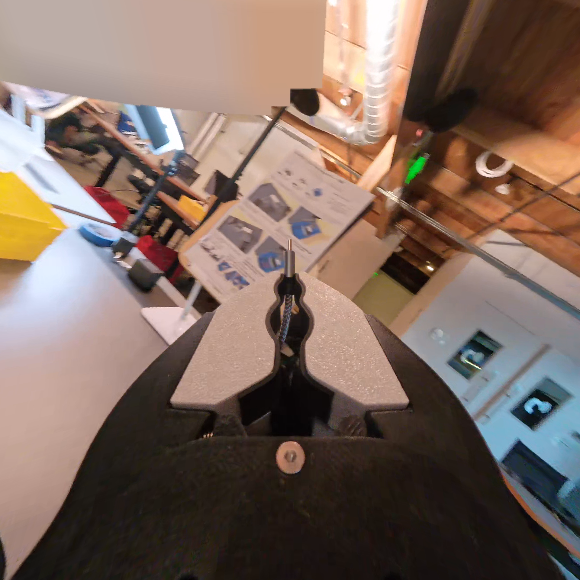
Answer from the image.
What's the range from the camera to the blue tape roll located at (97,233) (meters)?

0.74 m

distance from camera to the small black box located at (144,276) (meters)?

0.69 m

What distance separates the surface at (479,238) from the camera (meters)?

4.44 m

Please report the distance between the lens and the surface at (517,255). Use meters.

3.90 m

